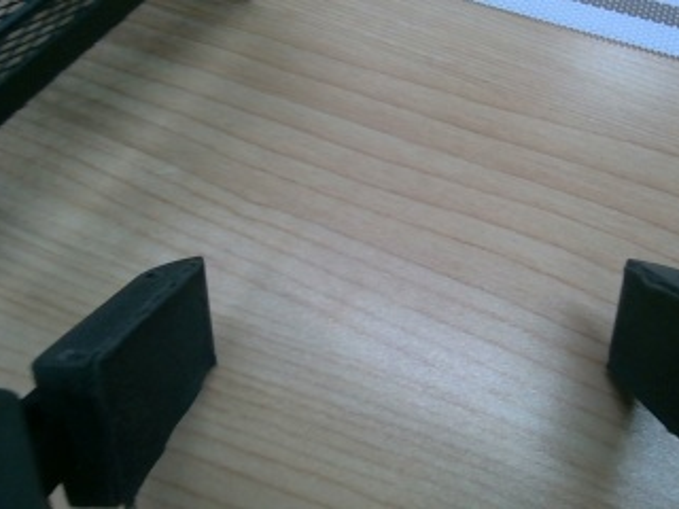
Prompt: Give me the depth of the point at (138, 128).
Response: 133 millimetres

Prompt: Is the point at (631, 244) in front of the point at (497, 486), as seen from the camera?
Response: no

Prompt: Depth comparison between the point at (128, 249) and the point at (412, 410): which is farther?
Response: the point at (128, 249)

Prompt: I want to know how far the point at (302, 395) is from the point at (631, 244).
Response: 86 millimetres

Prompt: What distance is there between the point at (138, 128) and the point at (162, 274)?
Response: 72 millimetres

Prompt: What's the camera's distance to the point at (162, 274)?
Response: 80 millimetres

